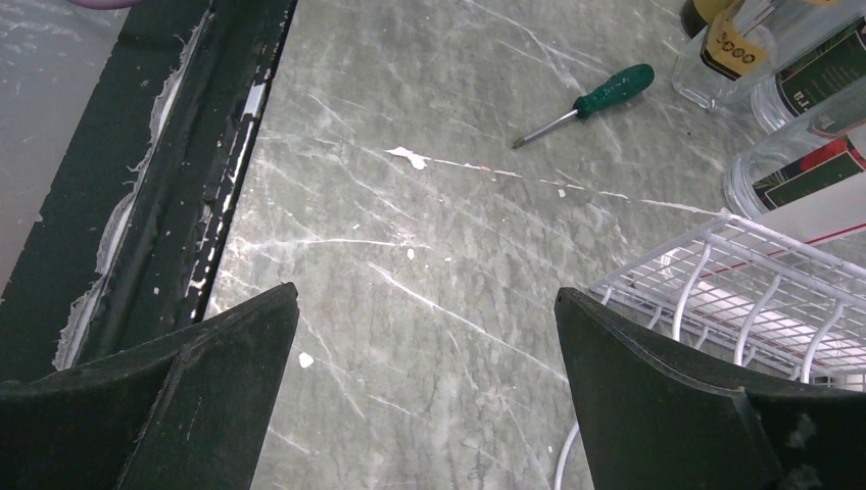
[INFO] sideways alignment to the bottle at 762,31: Right by 26.6 cm
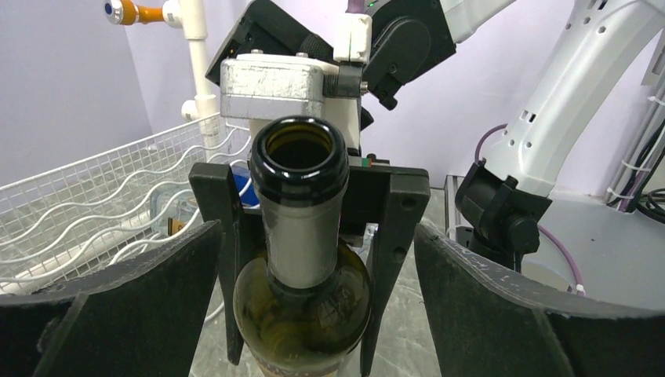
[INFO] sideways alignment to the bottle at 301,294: Left by 0.7 cm
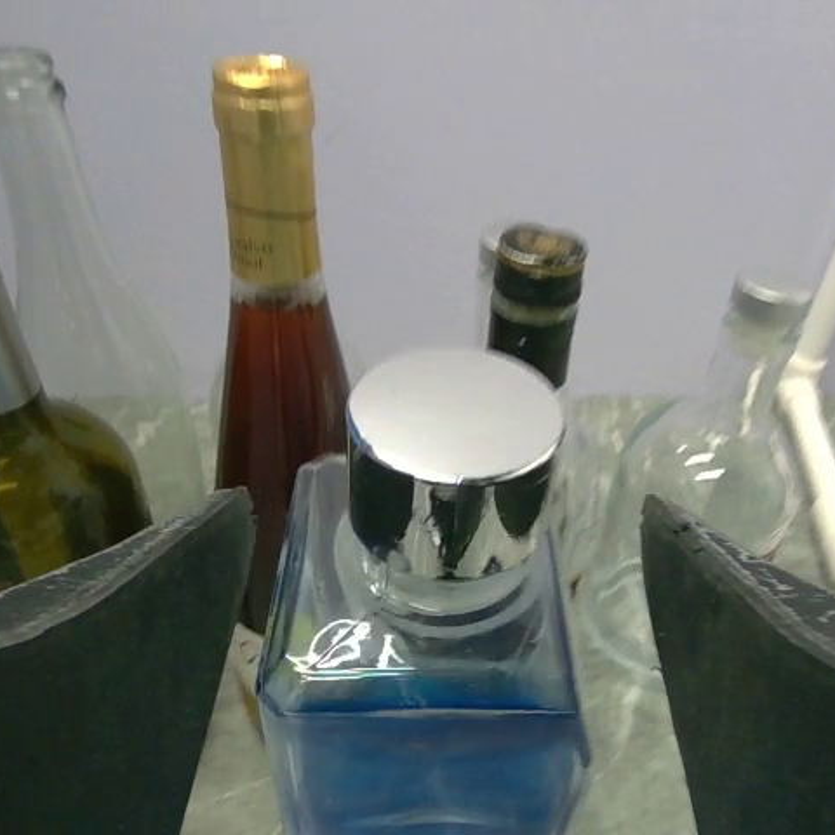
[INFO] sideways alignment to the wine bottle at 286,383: Left by 6.2 cm
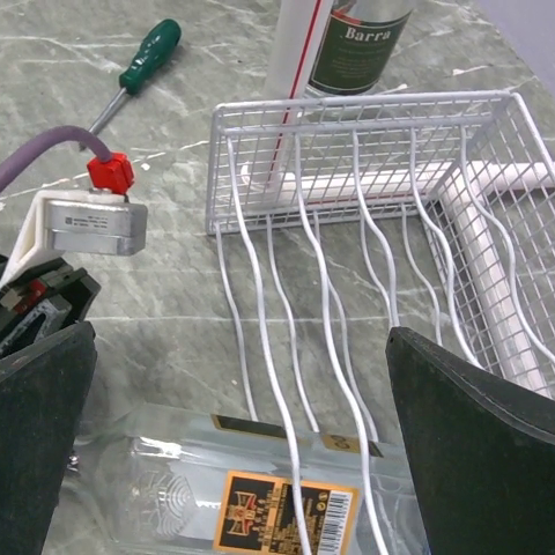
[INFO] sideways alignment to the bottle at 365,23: Right by 9.0 cm
